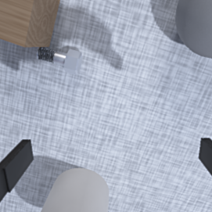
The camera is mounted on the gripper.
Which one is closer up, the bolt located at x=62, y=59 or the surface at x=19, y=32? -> surface at x=19, y=32
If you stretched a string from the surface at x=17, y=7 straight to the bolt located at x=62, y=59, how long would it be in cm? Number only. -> 5.2
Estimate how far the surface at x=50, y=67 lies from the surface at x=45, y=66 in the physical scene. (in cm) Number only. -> 0.5
